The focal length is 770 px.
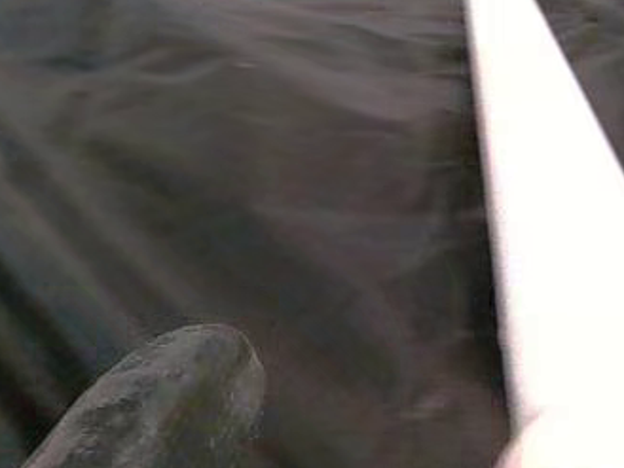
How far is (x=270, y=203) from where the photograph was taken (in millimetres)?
197

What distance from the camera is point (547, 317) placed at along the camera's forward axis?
0.13 meters

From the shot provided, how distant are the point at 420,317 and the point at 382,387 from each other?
0.075 feet

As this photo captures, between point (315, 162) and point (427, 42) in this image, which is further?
point (427, 42)

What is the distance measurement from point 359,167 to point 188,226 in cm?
5.6

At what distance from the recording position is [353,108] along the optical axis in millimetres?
254

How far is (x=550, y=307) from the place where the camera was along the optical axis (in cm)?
13.5

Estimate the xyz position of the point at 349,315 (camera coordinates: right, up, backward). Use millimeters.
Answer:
(8, -17, -162)

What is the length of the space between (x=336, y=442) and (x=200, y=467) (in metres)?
0.06

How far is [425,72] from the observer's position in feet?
0.98

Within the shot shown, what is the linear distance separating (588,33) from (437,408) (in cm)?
25.5

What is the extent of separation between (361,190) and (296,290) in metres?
0.05

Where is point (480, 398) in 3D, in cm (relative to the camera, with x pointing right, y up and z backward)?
(3.2, -3.1, -14.2)

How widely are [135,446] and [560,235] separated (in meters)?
0.11

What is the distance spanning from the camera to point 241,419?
95 mm

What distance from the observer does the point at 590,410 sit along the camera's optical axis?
0.341 feet

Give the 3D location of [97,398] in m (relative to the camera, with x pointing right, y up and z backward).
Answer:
(-0.021, -0.016, -0.079)

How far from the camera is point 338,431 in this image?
5.36 inches

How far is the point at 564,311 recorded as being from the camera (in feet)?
0.43

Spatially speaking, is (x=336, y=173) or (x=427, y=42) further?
(x=427, y=42)
